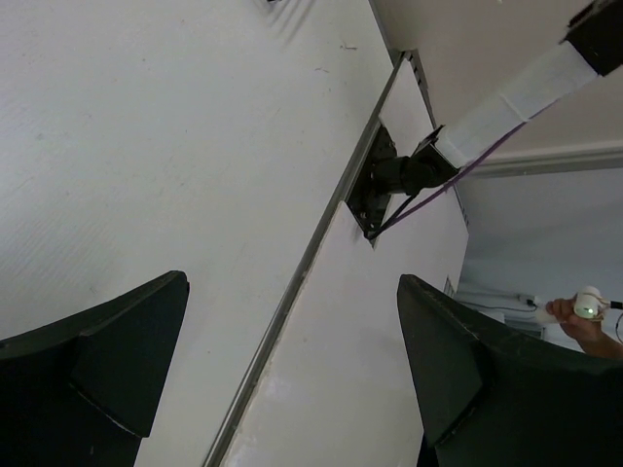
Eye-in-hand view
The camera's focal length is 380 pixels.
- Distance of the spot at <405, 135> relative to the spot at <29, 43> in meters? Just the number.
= 0.655
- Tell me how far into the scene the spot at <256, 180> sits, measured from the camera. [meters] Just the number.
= 0.451
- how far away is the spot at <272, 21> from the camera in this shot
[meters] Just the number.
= 0.470
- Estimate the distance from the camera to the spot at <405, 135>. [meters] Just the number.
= 0.782
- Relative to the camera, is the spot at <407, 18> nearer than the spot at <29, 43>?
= nope
